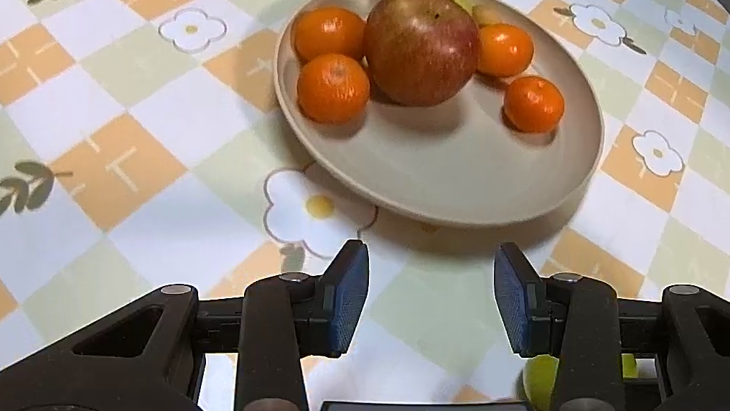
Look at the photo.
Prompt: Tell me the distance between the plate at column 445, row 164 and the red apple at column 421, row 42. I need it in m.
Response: 0.069

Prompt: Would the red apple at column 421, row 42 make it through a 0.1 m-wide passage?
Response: Yes.

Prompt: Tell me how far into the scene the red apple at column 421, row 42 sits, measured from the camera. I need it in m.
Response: 0.268

